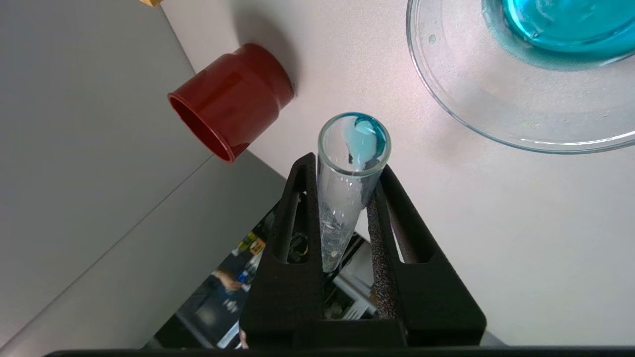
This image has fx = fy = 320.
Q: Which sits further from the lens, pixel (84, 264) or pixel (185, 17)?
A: pixel (84, 264)
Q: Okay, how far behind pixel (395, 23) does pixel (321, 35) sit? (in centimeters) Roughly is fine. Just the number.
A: 5
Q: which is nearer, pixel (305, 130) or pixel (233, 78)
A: pixel (233, 78)
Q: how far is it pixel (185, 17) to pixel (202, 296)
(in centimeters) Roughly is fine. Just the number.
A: 354
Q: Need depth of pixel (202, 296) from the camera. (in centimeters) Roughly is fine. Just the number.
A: 341
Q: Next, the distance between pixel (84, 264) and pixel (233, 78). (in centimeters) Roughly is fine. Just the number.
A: 46
